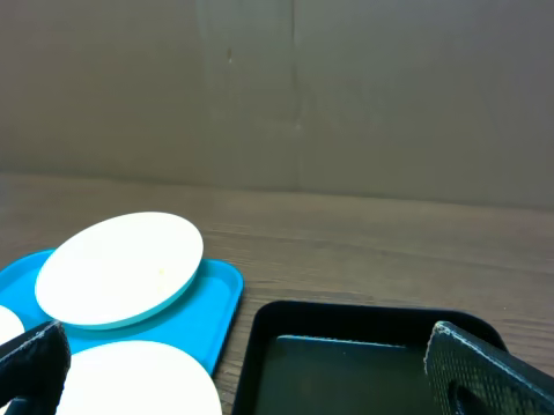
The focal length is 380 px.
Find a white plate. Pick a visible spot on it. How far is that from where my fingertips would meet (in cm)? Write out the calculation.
Where the fingertips would meet: pixel (245, 344), depth ≈ 9.5 cm
White plate: pixel (117, 273), depth ≈ 44.0 cm
Ahead = object depth − fingertip depth = 44.0 − 9.5 = 34.5 cm
Right of the fingertips ≈ -15.1 cm
Down from the fingertips ≈ 4.4 cm
Total distance = √(ahead² + right² + down²) = √(34.5² + (-15.1)² + 4.4²) = 37.9 cm
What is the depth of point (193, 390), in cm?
27.0
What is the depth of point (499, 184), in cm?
53.8
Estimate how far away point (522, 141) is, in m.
0.502
